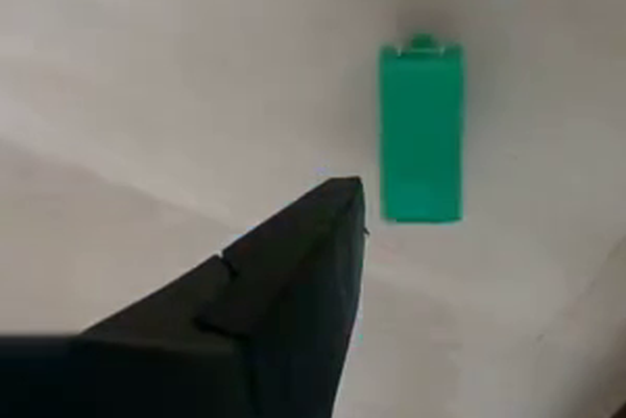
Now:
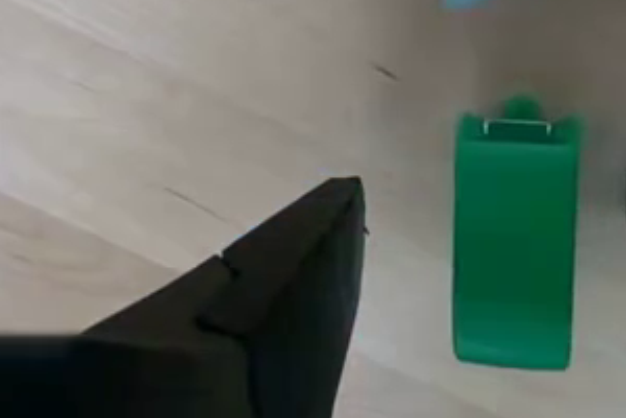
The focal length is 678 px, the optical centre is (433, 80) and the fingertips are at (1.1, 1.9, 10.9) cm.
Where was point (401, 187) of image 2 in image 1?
[333, 94]
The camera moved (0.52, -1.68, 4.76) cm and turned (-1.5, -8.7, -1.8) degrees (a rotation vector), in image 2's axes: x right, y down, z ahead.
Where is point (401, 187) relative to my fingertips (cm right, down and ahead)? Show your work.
Same point in image 1: (333, 94)
Lens distortion: small
Without the rotation = (333, 94) rotated by (1.5, 8.7, 1.8) degrees = (437, 75)
Shift in y = 75 - 187 = -112 px
Pixels from centre = 75 - 80 = -5 px
Depth = (focal length * move down - pixels from centre * move ahead) / shift = (678 * (-1.68) - (-5) * 4.76) / (-112) = (-1139.04 - (-23.8)) / (-112) = -1115.24 / (-112) = 10.0 cm
Right of the camera = (x - centre x) * depth / focal length = (401 - 433) * 10.0 / 678 = -0.5 cm
Down from the camera = (y - centre y) * depth / focal length = (187 - 80) * 10.0 / 678 = 1.6 cm
Offset = (right, down, depth) - fingertips = (-0.5, 1.6, 10.0) - (1.1, 1.9, 10.9) = (-1.6, -0.3, -0.9) cm
Between the fingers? yes
